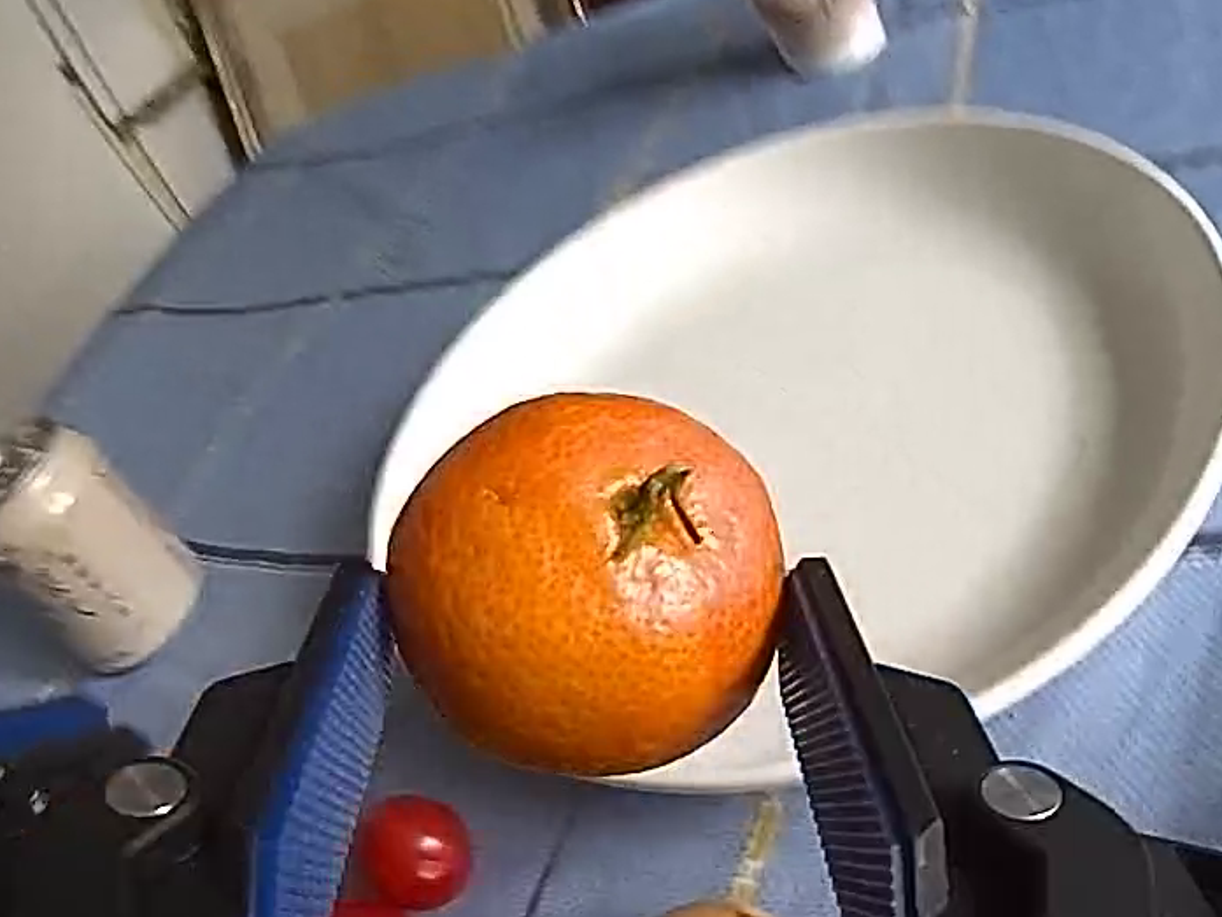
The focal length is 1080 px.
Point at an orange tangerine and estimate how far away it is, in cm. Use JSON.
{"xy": [584, 584], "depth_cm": 10.4}
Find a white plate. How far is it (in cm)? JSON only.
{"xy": [1075, 330], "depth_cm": 29.3}
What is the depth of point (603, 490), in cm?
10.9
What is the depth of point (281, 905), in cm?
6.9
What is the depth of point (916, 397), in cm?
30.6
